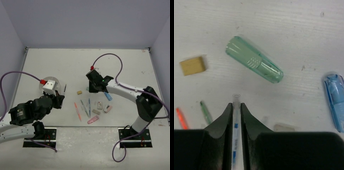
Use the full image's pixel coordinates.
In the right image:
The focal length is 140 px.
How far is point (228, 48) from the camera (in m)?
0.183
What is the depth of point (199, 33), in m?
0.195
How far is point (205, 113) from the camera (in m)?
0.234
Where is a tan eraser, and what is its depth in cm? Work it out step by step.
Location: (193, 65)
Edges: (181, 69), (204, 63)
Apparent size = √((204 - 181)² + (69 - 63)²) = 24 px
Physical size ≈ 3.5 cm
Distance from the camera = focal length · physical size / apparent size = 140 · 3.5 / 24 = 20.4 cm
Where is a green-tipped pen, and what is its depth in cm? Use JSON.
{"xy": [205, 112], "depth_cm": 23.4}
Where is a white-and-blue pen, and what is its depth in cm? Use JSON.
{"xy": [235, 141], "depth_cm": 23.8}
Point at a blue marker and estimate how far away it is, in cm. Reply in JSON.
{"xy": [336, 101], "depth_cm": 17.7}
